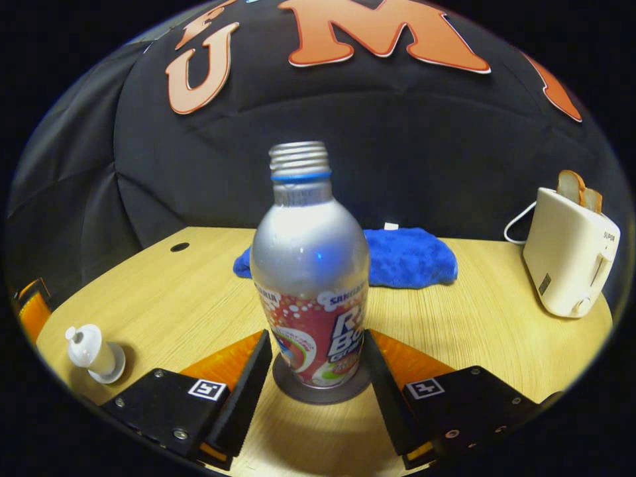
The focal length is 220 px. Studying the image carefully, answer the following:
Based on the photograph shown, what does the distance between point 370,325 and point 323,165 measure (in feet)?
0.664

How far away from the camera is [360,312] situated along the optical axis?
106 millimetres

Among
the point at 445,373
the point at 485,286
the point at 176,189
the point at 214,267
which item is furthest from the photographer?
the point at 176,189

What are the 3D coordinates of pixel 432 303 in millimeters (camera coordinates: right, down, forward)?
(145, 92, 230)

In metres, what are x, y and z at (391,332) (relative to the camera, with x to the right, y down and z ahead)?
(0.080, 0.115, 0.202)

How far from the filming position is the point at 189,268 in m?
0.384

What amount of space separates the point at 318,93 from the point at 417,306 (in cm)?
41.0

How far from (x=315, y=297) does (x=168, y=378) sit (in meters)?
0.087

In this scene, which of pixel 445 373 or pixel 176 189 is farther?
pixel 176 189

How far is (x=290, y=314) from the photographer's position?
0.092 m

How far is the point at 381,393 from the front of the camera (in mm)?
78

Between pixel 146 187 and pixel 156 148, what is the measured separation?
20.2cm

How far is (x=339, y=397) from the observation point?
0.130 m

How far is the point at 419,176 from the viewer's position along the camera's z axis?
339 mm

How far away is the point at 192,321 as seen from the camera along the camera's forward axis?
231 mm

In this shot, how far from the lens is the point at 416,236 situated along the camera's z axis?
343 mm

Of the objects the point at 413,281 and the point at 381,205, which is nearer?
the point at 413,281

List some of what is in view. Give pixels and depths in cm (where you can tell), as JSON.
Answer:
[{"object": "silver water bottle", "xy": [309, 265]}, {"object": "cream toaster", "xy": [571, 265]}, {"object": "folded blue towel", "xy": [412, 255], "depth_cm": 29.8}, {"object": "lidded teacup", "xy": [95, 354]}, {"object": "dark round coaster", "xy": [293, 392], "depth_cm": 13.4}]
